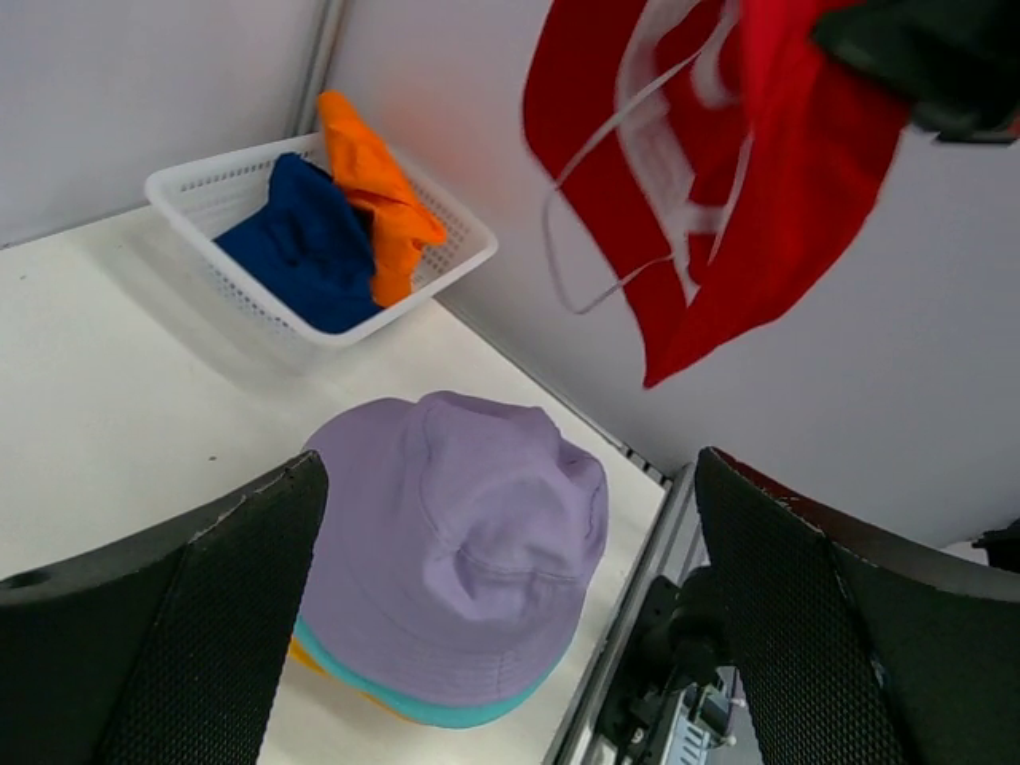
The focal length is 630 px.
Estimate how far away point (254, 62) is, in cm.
73.5
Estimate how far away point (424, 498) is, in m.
0.351
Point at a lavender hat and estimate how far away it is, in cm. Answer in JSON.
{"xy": [462, 542], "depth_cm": 36.1}
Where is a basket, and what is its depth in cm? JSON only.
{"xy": [207, 195], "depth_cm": 68.0}
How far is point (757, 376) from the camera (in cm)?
77.3
